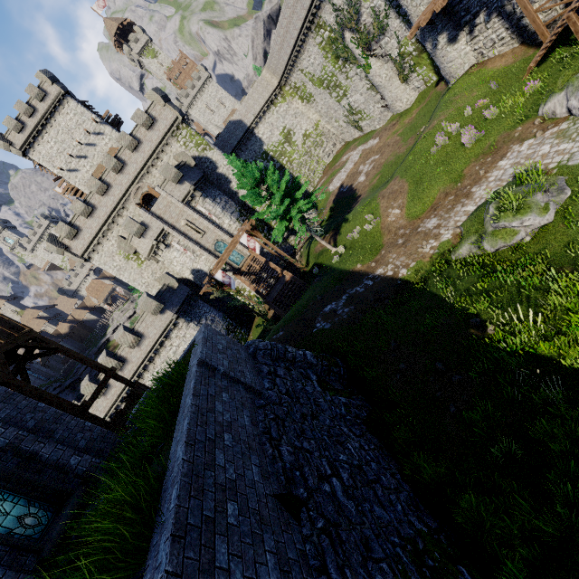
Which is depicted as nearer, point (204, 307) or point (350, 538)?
point (350, 538)

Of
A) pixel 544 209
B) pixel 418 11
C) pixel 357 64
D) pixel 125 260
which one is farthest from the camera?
pixel 125 260

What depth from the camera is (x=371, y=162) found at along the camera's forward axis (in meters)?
31.6

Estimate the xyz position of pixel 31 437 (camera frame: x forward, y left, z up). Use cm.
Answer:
(763, 681, -390)

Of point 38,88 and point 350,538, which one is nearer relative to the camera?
point 350,538

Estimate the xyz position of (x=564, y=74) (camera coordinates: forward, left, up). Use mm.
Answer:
(12875, -12211, 9556)

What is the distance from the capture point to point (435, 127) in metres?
20.8

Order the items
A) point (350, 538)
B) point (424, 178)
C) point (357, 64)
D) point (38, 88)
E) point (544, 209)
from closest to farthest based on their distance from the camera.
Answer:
point (350, 538) < point (544, 209) < point (424, 178) < point (357, 64) < point (38, 88)

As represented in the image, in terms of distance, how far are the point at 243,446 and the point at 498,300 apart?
9.01 meters

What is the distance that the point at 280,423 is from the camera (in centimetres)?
693

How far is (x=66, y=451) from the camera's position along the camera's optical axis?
7867 mm

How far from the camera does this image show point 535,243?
416 inches

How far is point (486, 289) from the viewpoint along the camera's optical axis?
10219 mm

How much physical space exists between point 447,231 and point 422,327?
7.11m

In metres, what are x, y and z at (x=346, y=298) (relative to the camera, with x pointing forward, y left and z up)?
(17.27, -3.37, -0.51)

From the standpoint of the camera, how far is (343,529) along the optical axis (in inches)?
188

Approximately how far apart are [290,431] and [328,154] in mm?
46389

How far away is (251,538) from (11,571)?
5.16 meters

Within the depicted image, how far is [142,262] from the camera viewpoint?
35.1 m

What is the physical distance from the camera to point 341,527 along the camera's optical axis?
4797 millimetres

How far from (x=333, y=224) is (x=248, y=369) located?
2264 cm

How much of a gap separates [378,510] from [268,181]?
21.4m

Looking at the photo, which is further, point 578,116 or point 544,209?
point 578,116
